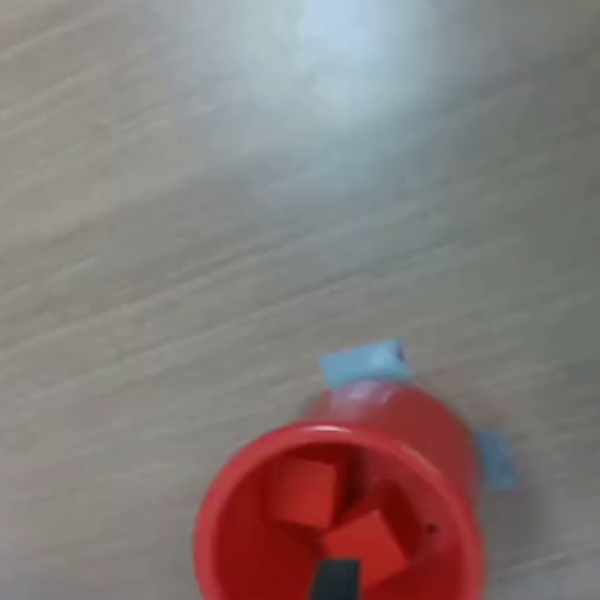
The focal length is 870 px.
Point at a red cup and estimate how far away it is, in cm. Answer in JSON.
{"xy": [369, 480], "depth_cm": 34.8}
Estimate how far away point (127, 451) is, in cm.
36.6
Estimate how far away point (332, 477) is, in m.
0.32
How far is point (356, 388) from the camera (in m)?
0.34
